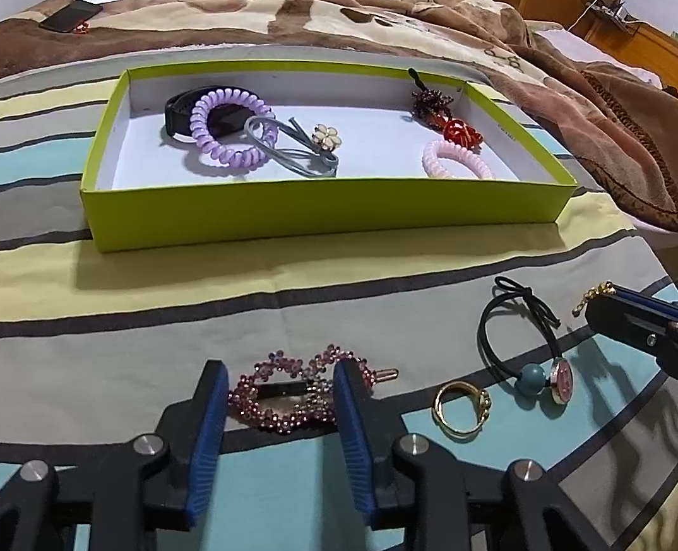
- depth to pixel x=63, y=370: 110mm
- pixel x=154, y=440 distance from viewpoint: 72mm
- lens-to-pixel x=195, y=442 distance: 77mm
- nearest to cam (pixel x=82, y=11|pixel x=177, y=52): pixel x=177, y=52
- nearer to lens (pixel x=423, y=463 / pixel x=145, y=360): pixel x=423, y=463
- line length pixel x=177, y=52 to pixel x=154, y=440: 365mm
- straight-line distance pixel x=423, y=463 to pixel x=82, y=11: 936mm
